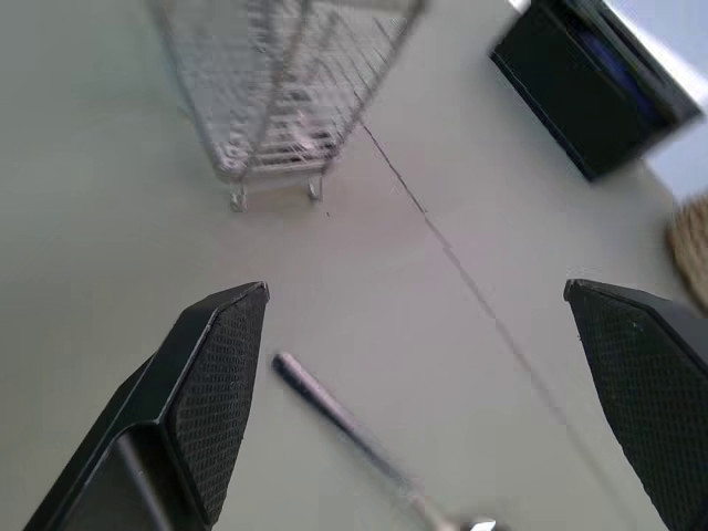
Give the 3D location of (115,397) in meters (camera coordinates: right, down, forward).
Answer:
(-0.033, 0.018, 0.061)

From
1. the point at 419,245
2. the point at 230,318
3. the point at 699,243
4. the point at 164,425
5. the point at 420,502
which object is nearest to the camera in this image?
the point at 164,425

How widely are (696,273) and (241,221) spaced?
42.6cm

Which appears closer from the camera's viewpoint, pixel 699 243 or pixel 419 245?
pixel 419 245

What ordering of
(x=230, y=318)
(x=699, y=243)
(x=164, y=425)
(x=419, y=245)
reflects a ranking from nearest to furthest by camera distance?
(x=164, y=425)
(x=230, y=318)
(x=419, y=245)
(x=699, y=243)

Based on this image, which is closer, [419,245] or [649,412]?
[649,412]

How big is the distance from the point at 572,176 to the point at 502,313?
24.6 cm

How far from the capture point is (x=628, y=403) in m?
0.079

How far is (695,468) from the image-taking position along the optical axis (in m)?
0.063

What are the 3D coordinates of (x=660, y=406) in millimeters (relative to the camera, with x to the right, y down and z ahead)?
(51, 23, 70)

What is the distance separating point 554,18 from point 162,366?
0.547 metres

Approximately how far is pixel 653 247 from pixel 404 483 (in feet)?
1.336

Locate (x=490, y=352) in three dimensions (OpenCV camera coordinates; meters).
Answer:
(0.096, 0.058, 0.293)

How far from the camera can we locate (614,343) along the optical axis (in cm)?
8.3

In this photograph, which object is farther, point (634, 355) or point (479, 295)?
point (479, 295)

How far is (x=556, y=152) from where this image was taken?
1.601ft

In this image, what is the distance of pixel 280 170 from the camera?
0.253 metres

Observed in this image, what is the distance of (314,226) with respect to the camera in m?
0.284

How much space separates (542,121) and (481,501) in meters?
0.435

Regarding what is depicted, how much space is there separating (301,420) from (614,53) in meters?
0.486

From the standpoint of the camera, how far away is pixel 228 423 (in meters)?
0.076

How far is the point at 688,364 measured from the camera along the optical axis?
0.064 meters

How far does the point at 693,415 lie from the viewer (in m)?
0.063
